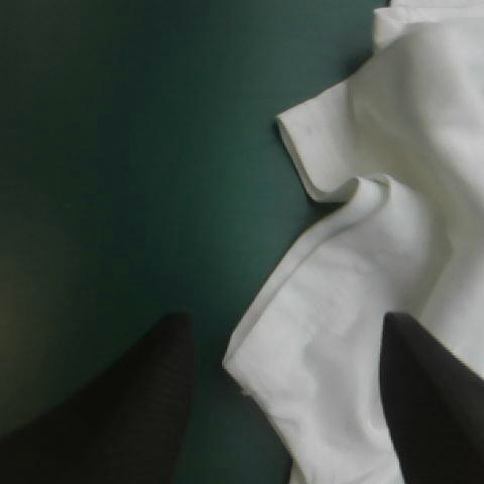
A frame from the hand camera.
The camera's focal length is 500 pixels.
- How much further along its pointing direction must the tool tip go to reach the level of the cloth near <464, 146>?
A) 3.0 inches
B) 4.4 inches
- A
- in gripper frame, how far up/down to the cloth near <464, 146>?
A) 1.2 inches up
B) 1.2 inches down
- A
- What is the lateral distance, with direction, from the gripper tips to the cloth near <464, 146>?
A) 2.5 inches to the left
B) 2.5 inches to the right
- B
